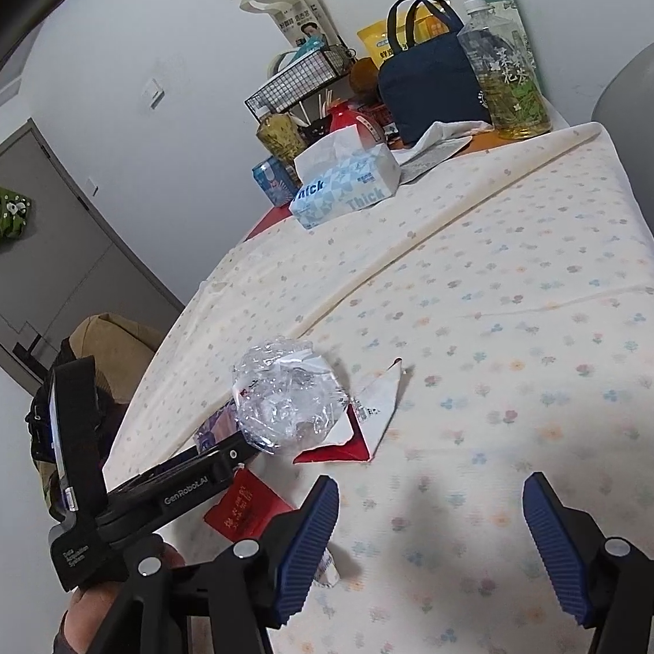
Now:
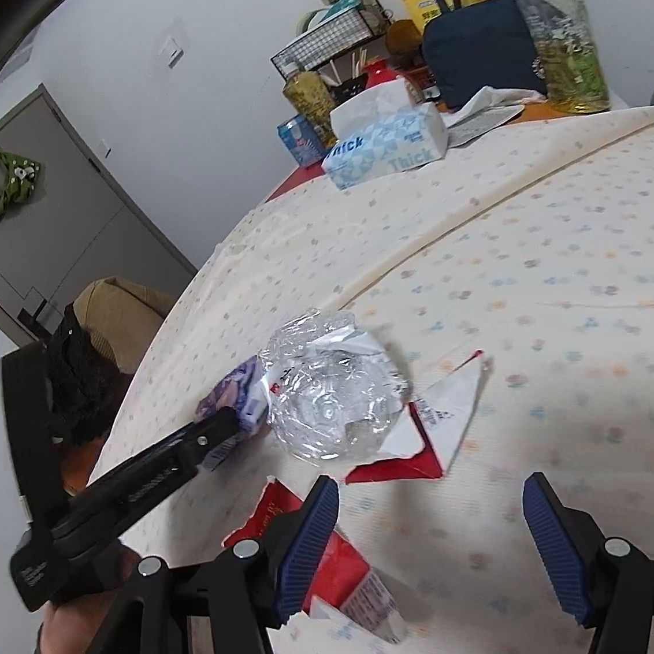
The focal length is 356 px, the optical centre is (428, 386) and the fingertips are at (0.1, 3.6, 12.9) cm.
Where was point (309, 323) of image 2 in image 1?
[276, 347]
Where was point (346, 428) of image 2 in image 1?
[297, 426]
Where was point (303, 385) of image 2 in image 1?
[267, 393]
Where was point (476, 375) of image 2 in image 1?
[398, 378]
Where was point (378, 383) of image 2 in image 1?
[325, 393]
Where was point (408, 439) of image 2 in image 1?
[343, 431]
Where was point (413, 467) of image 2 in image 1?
[346, 452]
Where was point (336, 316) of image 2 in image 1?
[298, 342]
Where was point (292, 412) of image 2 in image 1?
[255, 413]
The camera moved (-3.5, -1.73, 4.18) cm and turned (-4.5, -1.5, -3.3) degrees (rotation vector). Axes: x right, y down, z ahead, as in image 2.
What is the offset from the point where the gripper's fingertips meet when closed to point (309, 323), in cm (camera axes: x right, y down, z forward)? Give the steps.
Same point in image 1: (276, 347)
Lens distortion: too large to triangulate
Depth ~ 20.0 cm
Right of the camera ~ -7.0 cm
Down from the camera ~ -3.7 cm
From the fingertips = (right, down, depth) - fingertips = (-7.0, -3.7, 20.0) - (0.1, 3.6, 12.9) = (-7.1, -7.3, 7.1) cm
Between the fingers? no
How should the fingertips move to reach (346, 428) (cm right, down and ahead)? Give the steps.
Same point in image 1: (297, 426)
Lens distortion: too large to triangulate
Depth ~ 17.8 cm
Right of the camera = (x - centre x) * depth / focal length = (346 - 428) * 17.8 / 356 = -4.1 cm
Down from the camera = (y - centre y) * depth / focal length = (428 - 386) * 17.8 / 356 = 2.1 cm
From the fingertips = (right, down, depth) - fingertips = (-4.1, 2.1, 17.8) - (0.1, 3.6, 12.9) = (-4.2, -1.5, 4.9) cm
Between the fingers? no
